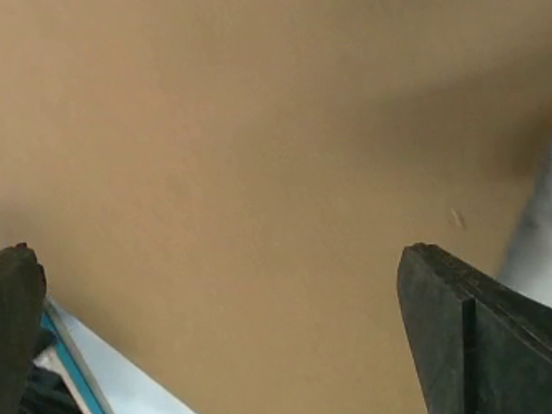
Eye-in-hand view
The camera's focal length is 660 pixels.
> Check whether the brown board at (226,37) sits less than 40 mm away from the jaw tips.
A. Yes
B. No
B
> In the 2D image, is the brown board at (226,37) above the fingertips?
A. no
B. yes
B
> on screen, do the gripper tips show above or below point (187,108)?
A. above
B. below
B
